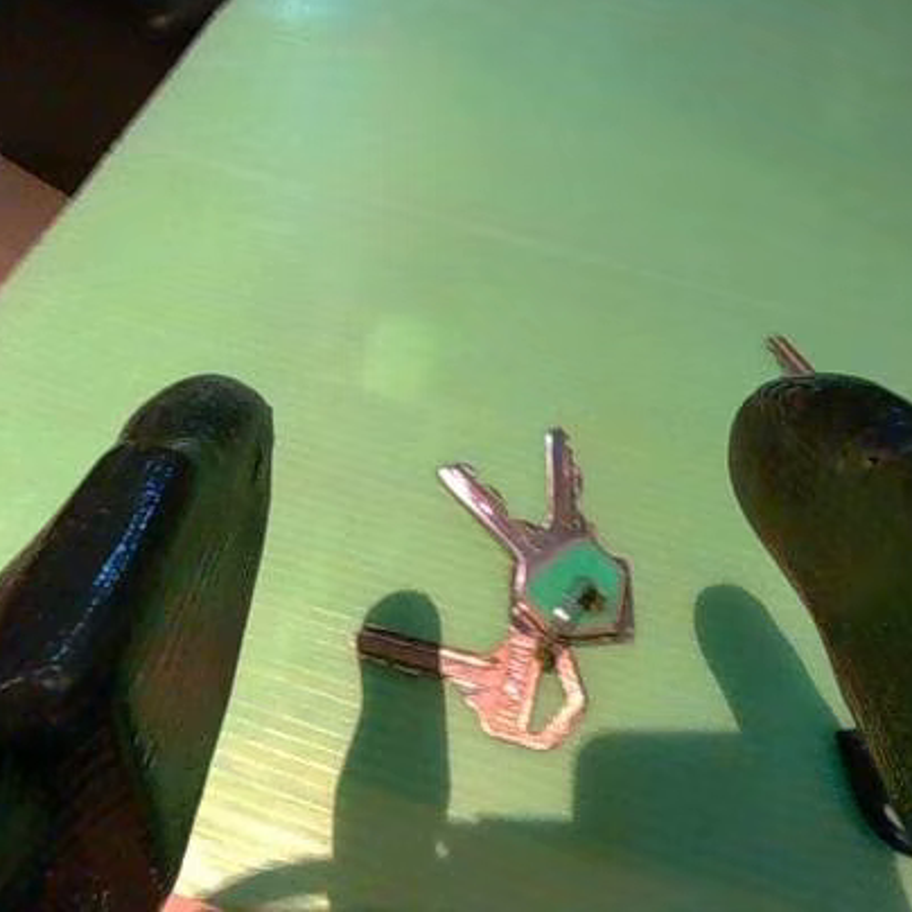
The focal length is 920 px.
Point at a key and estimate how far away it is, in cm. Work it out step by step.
Location: (495, 685)
Endpoints: (374, 625), (581, 714)
Apparent size = sqrt((581 - 374)^2 + (714 - 625)^2) = 225 px
Physical size: about 4.2 cm
Distance = focal length * physical size / apparent size = 920 * 4.2 / 225 = 17.2 cm
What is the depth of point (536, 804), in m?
0.160
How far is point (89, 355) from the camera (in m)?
0.216
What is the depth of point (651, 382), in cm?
21.6
